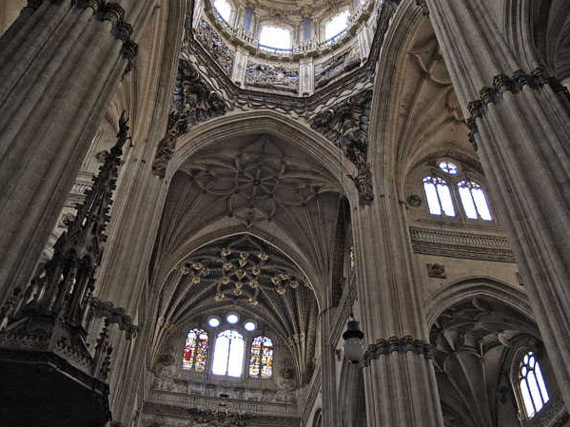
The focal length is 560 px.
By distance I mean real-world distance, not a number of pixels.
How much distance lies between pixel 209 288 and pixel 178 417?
5.70 metres

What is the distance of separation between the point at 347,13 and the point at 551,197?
54.7 ft

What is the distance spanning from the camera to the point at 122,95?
49.9ft

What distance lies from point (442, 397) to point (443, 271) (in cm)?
613

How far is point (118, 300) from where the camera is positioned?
12002 millimetres

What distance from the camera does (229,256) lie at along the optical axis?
24653mm

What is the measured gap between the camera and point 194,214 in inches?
867

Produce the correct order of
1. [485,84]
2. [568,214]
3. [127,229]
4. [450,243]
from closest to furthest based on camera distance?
1. [568,214]
2. [485,84]
3. [127,229]
4. [450,243]

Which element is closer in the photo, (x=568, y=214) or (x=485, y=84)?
(x=568, y=214)

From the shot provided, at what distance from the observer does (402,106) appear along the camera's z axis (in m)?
17.6

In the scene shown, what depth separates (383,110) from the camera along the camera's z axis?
17401 mm

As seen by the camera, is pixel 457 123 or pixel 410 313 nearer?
pixel 410 313

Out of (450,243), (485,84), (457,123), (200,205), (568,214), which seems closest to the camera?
(568,214)

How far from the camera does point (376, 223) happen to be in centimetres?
1539

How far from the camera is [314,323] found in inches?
990

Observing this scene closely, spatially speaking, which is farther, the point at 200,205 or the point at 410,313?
the point at 200,205

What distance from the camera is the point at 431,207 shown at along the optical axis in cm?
1740

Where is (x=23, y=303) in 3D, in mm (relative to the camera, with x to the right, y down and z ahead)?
(-2538, 875, 5576)

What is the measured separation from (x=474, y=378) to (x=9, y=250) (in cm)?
1671

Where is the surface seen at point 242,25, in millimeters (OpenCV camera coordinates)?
(-1681, -7413, 21795)

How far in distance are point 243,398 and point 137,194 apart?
1404 cm

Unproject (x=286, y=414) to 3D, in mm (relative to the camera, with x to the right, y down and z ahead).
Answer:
(97, 8703, 24507)

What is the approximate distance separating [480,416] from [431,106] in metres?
10.2
